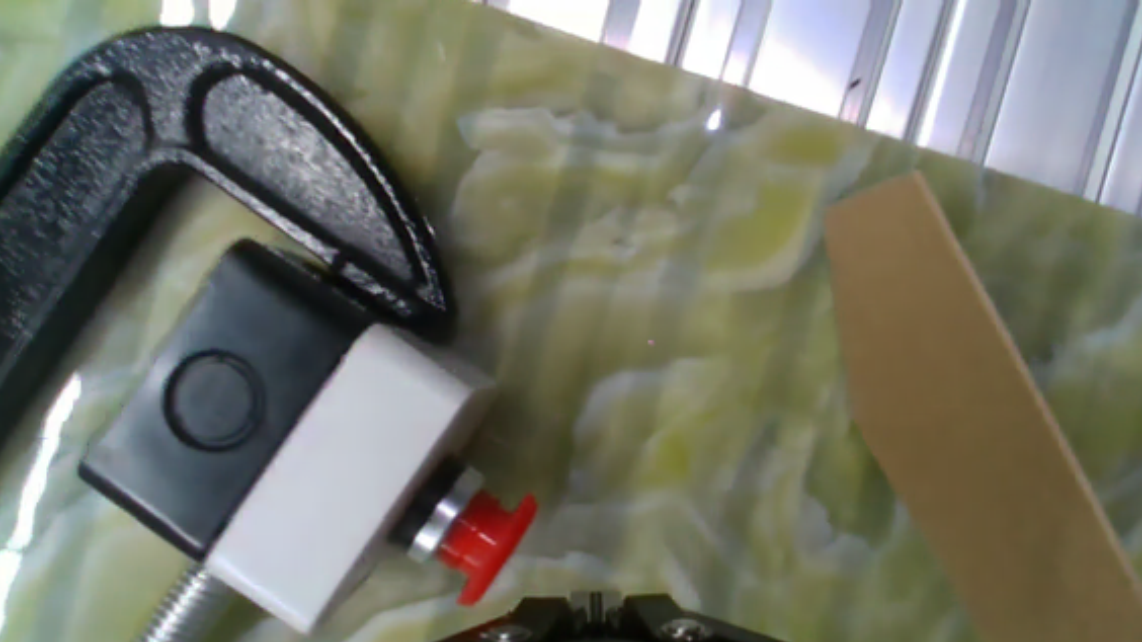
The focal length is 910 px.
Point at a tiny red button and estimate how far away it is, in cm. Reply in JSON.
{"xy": [491, 545], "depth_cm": 24.5}
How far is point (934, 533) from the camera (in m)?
0.26
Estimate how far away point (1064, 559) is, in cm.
21.2
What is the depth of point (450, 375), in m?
0.23
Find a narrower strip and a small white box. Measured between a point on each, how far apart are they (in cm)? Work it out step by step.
Narrower strip: pixel (993, 466), depth: about 23.0 cm
Small white box: pixel (343, 501), depth: about 22.1 cm
Difference across the image: about 16.1 cm
Depth difference = 23.0 - 22.1 = 0.9 cm
Total distance = sqrt(difference across the image^2 + depth difference^2) = sqrt(16.1^2 + 0.9^2) = 16.1 cm
